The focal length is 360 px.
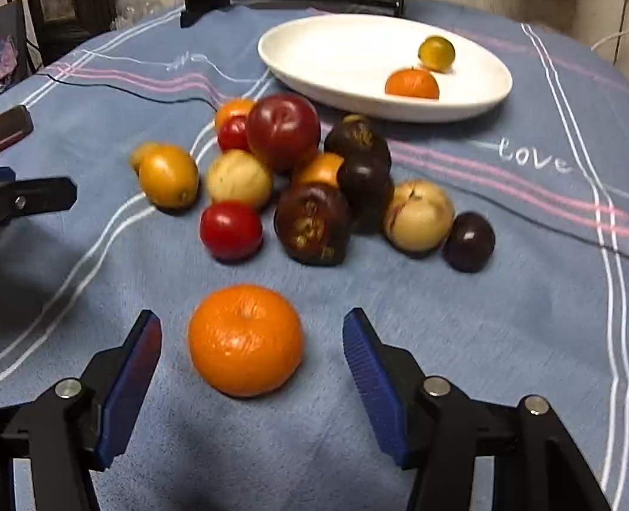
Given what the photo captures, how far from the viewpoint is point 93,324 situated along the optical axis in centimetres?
15.8

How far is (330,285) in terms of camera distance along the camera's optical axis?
18.1 centimetres

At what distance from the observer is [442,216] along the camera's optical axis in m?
0.178

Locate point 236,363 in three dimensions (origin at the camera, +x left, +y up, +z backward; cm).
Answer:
(2.7, -3.9, -12.3)

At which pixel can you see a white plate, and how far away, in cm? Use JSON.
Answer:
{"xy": [319, 57], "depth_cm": 35.0}

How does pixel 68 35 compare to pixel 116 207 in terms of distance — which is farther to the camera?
pixel 68 35

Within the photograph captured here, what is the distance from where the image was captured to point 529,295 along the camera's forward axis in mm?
176

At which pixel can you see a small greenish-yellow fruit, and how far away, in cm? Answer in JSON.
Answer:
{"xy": [437, 52], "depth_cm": 31.8}

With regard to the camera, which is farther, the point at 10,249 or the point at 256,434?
the point at 10,249

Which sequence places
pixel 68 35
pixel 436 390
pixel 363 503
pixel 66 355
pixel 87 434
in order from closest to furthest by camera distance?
pixel 87 434
pixel 436 390
pixel 363 503
pixel 66 355
pixel 68 35

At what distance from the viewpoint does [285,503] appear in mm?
113

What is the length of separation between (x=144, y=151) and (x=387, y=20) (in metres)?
0.348

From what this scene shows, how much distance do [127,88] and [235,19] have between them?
23.4cm

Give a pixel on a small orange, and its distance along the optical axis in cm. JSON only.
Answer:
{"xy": [411, 84], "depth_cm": 24.6}

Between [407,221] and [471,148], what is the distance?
123mm

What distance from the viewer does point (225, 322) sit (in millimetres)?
127

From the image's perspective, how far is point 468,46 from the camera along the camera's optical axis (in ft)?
1.115

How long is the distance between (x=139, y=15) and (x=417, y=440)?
1.661m

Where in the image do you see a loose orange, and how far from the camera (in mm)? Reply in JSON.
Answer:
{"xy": [245, 339], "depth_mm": 125}

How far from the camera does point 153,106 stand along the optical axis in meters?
0.296

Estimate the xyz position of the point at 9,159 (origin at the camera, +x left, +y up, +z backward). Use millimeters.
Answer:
(298, 91, -255)
